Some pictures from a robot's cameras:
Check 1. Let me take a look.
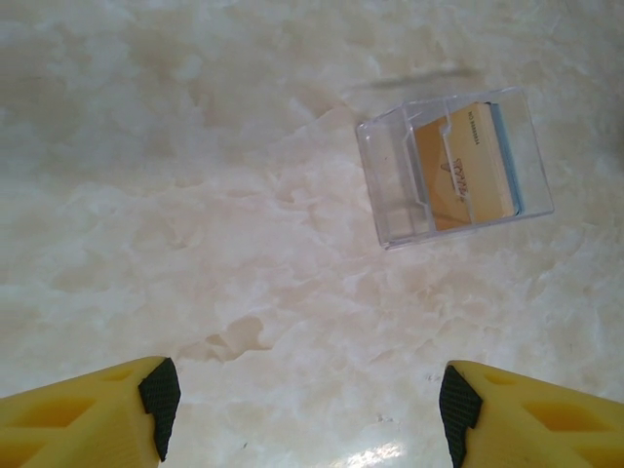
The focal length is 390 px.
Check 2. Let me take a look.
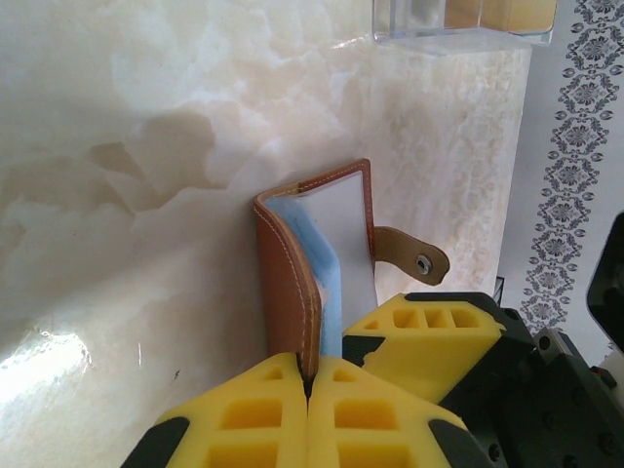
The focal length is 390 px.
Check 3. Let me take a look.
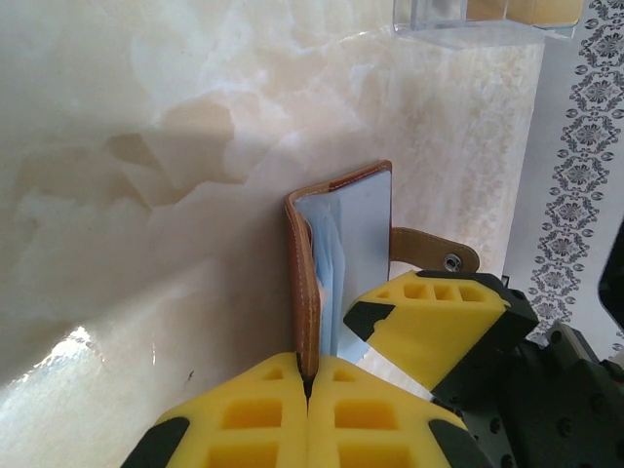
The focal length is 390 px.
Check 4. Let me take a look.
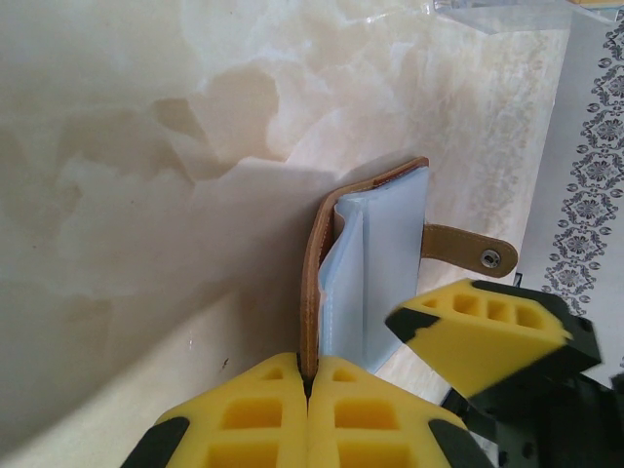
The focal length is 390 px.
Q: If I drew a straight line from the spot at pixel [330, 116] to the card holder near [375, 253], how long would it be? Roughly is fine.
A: Approximately 56 mm
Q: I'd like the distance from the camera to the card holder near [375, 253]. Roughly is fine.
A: Approximately 153 mm
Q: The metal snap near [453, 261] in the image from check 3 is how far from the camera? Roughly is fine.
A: Approximately 197 mm
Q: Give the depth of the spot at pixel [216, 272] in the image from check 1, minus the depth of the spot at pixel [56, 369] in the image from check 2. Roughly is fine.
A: 175 mm
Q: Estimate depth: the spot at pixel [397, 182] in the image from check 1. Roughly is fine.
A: Approximately 326 mm
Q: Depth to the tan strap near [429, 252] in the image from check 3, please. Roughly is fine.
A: Approximately 205 mm
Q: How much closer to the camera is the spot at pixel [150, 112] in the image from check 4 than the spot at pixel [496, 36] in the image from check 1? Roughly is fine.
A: 304 mm
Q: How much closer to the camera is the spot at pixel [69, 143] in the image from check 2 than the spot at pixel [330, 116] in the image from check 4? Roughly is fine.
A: 42 mm
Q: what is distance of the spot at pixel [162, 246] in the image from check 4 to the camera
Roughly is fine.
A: Approximately 93 mm
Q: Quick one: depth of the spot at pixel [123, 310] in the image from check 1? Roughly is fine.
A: Approximately 253 mm
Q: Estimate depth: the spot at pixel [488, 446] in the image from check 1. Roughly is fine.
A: Approximately 71 mm
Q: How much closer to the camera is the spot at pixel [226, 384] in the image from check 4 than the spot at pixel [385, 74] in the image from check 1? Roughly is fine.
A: 265 mm
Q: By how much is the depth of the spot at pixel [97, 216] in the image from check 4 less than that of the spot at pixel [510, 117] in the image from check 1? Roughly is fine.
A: 297 mm
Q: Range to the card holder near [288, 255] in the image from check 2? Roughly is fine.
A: Approximately 105 mm
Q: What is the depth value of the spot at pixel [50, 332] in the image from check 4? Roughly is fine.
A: Approximately 77 mm
